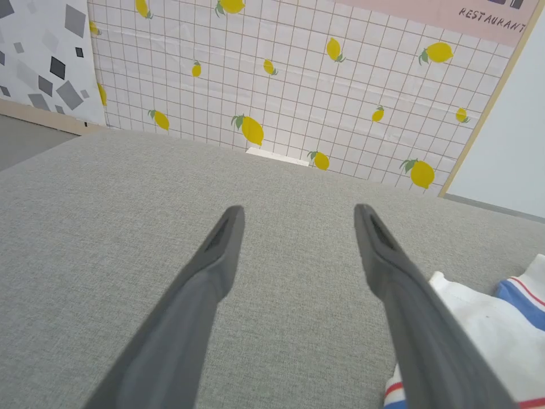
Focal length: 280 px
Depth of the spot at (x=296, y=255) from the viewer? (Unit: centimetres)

25.9 cm

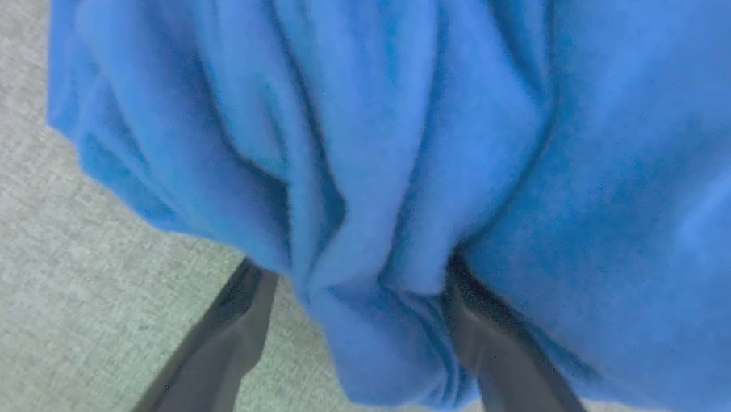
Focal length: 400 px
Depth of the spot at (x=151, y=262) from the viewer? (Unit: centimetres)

10.2 cm

